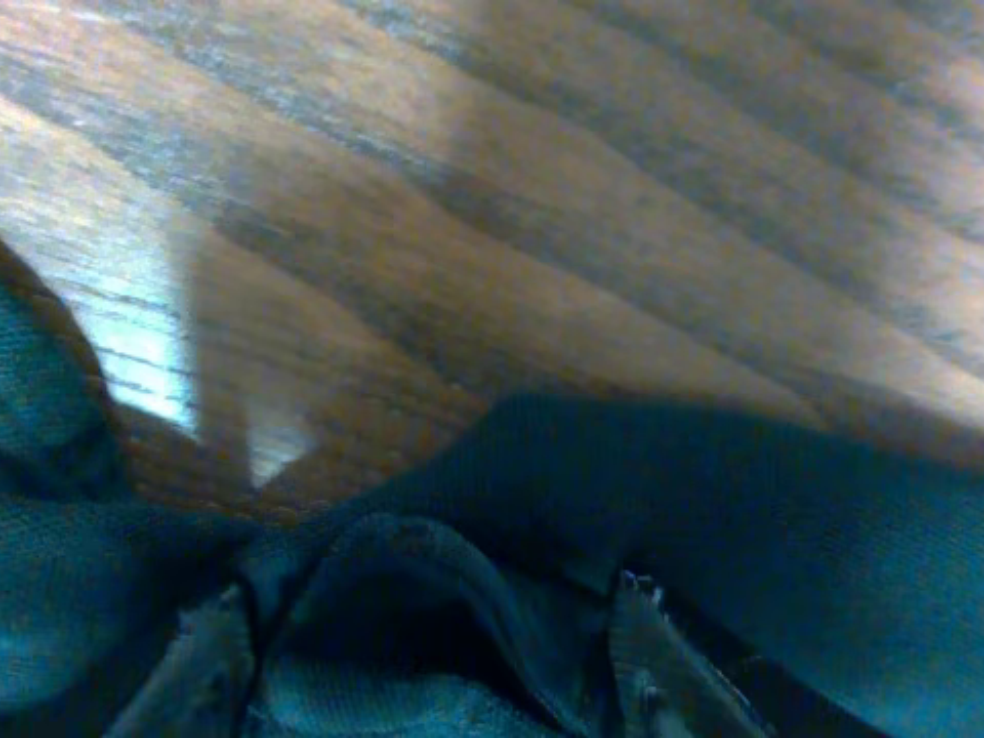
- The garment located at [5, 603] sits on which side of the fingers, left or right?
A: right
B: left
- B
